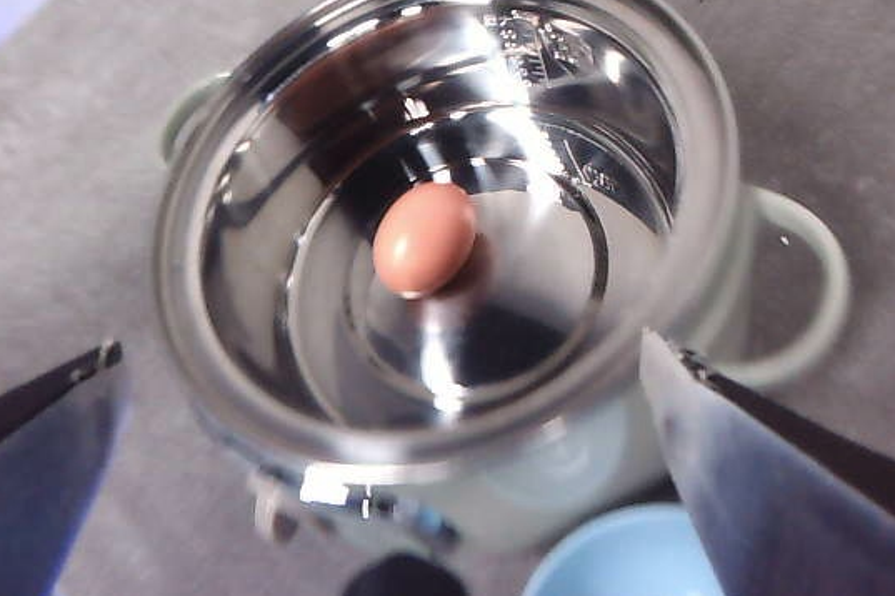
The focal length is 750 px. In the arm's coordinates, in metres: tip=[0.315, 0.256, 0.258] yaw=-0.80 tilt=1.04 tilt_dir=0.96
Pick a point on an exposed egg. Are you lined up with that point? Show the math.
Exposed egg: at (425, 238)
Spot straight below the gripper: (543, 582)
Gap right in the image: about -0.031 m
Gap up in the image: about 0.133 m
Image right, in the arm's axes = (cos(yaw), sin(yaw)) = (cos(-0.80), sin(-0.80)) = (0.697, -0.717)
Image up, in the arm's axes = (-sin(yaw), cos(yaw)) = (0.717, 0.697)
Move = gap right * image right + gap up * image up = -0.031 * (0.697, -0.717) + 0.133 * (0.717, 0.697) = (0.074, 0.115) m
Target = tip + move = (0.315, 0.256) + (0.074, 0.115) = (0.389, 0.371) m
Length of the move = sqrt(0.074^2 + 0.115^2) = 0.137 m
Lined up (within 0.02 m)? 0.137 >= 0.02, so no
